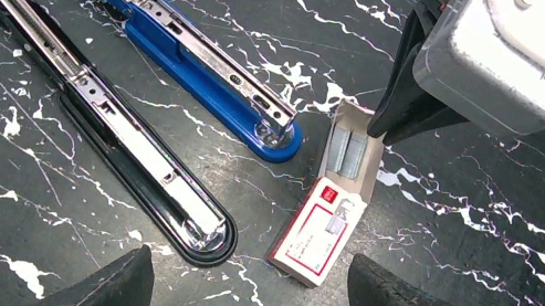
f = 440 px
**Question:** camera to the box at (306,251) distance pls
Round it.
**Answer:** approximately 28 centimetres

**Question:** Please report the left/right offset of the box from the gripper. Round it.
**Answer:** right 4 centimetres

